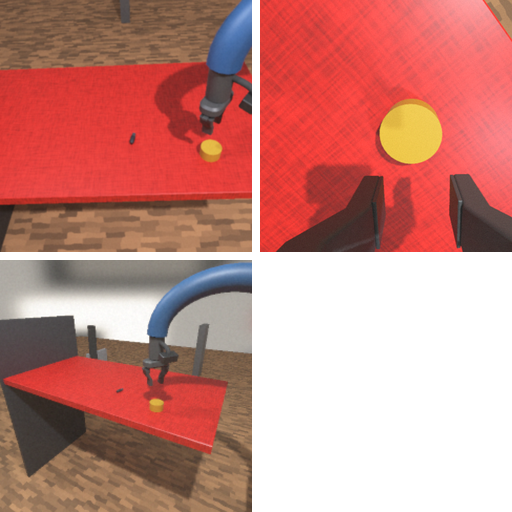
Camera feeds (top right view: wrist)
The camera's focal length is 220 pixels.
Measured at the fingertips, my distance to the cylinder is 3 in.
